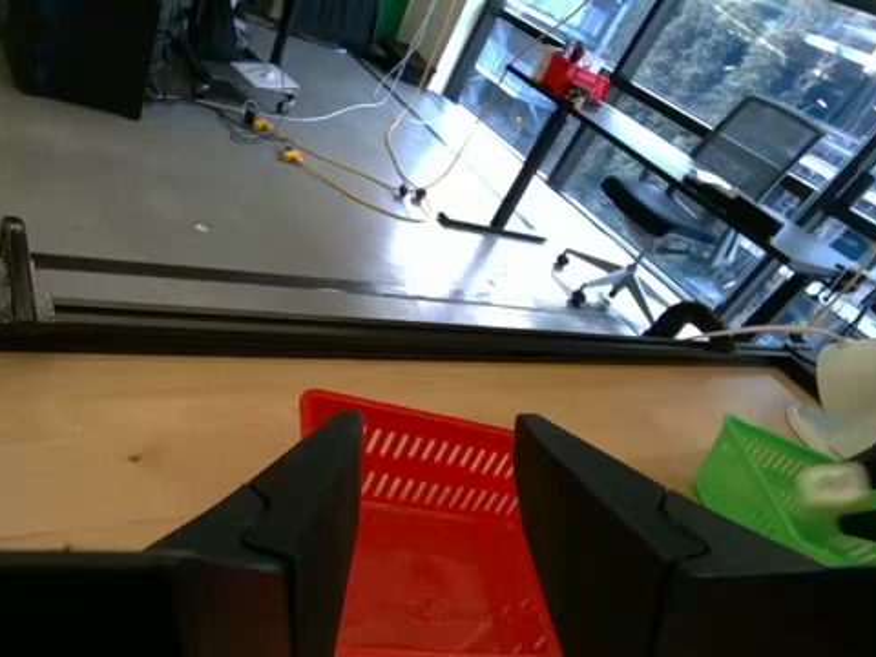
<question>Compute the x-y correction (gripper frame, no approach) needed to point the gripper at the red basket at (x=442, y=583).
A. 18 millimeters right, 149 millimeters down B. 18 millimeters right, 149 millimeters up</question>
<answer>A.</answer>
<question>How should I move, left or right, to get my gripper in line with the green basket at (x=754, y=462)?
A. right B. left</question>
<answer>A.</answer>
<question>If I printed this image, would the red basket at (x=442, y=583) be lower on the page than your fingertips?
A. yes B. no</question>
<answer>A.</answer>
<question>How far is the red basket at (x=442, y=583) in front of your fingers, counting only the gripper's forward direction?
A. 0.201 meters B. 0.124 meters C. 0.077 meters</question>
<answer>B.</answer>
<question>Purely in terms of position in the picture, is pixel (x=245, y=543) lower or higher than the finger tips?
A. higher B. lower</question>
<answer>B.</answer>
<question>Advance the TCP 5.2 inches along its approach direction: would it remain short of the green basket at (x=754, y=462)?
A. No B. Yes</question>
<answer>B.</answer>
